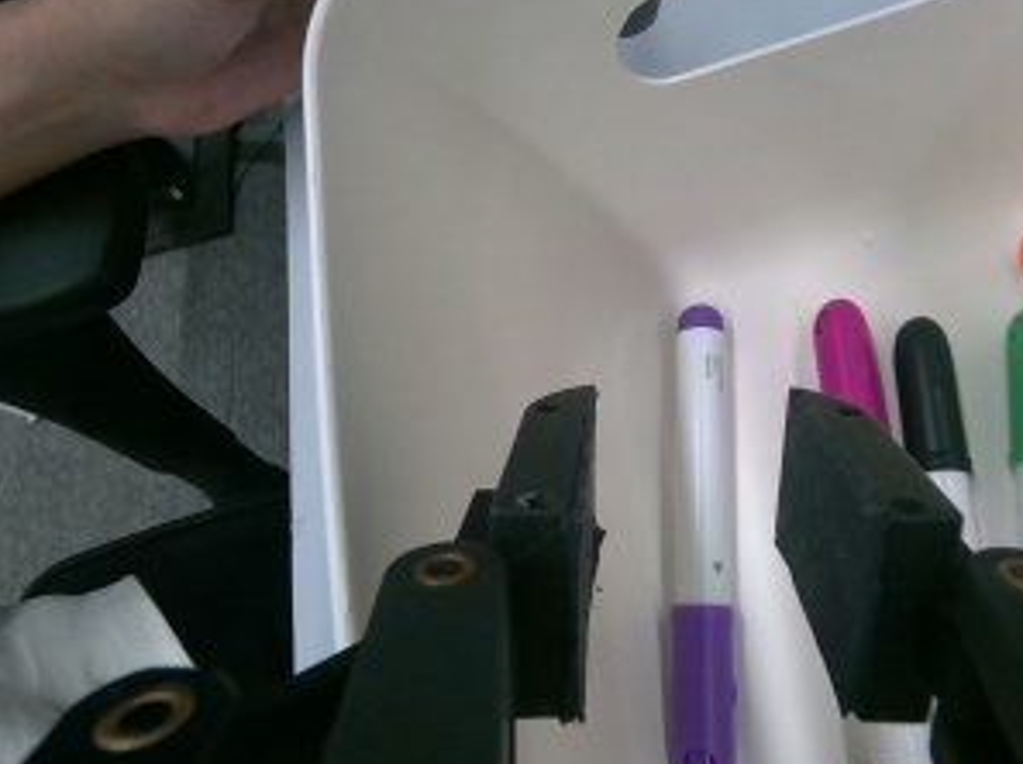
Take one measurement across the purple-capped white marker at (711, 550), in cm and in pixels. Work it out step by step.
Physical span ≈ 1.7 cm
Endpoints: (673, 550), (735, 550)
Span in pixels = 735 - 673 = 62 px
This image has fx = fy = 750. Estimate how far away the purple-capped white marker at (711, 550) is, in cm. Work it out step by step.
Depth = focal length * physical span / span in pixels = 750 * 1.7 / 62 = 20.6 cm
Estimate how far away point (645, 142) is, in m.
0.187
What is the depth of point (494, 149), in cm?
16.3
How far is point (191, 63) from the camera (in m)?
0.245
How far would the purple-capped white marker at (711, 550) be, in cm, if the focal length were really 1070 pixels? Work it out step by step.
Depth = focal length * physical span / span in pixels = 1070 * 1.7 / 62 = 29.3 cm
